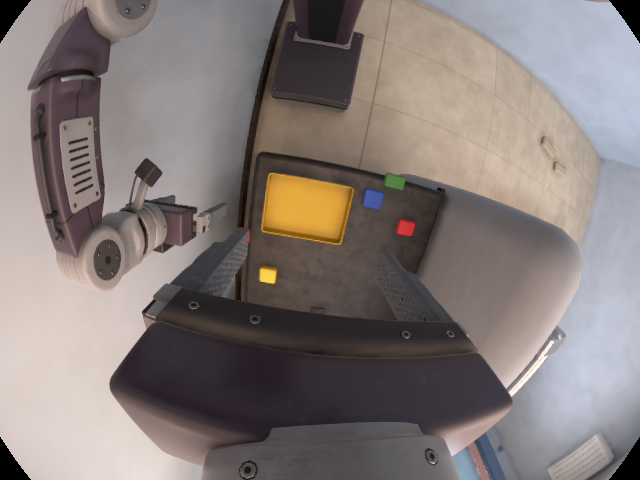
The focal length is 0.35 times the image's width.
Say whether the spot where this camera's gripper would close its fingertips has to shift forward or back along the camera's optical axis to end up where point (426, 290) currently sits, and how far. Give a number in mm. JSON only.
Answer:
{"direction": "back", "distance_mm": 56}

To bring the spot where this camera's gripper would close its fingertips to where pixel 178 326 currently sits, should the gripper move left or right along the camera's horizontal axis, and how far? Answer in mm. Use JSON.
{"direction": "left", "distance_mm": 36}

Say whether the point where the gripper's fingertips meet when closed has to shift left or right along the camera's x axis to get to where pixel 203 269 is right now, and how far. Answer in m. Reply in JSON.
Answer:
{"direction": "left", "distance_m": 0.054}

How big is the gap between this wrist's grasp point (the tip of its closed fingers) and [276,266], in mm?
504

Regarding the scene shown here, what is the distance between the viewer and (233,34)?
1.723ft

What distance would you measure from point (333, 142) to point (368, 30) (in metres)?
0.80

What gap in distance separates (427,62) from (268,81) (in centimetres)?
100.7

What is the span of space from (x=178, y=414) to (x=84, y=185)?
20.7cm

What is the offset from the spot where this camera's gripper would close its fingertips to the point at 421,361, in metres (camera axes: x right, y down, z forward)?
(0.035, 0.024, -0.129)

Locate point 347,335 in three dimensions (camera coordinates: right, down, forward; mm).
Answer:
(9, 30, 66)

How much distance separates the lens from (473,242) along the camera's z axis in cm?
45.9

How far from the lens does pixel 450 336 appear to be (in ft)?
0.23

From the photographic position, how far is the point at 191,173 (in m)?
0.61

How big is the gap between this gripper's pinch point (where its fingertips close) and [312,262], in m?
0.48

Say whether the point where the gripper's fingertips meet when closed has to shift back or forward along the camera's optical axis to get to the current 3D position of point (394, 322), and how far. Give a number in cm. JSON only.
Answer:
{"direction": "back", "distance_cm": 10.9}

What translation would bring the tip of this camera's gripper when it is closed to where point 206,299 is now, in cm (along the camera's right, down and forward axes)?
(-3.3, 0.8, -11.8)

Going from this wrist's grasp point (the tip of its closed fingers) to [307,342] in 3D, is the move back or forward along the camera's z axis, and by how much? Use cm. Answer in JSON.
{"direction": "back", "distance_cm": 12.5}

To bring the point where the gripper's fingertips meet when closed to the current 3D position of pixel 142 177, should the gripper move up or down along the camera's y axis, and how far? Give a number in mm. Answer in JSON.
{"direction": "up", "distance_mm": 83}

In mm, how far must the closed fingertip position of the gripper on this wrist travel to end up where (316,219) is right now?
436

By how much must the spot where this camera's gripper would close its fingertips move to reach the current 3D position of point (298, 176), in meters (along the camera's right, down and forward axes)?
(-0.050, -0.174, 0.374)
